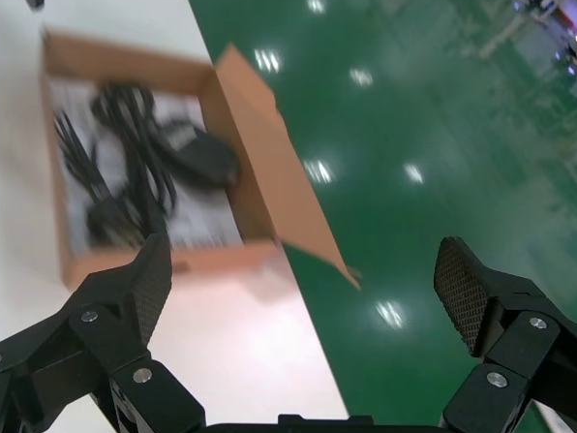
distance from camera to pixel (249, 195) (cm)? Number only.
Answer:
40.8
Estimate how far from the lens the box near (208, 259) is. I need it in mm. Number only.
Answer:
348
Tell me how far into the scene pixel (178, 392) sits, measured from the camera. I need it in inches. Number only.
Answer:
3.0
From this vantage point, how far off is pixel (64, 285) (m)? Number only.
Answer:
0.326
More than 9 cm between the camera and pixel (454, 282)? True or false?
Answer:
true
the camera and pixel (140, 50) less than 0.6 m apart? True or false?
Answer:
true
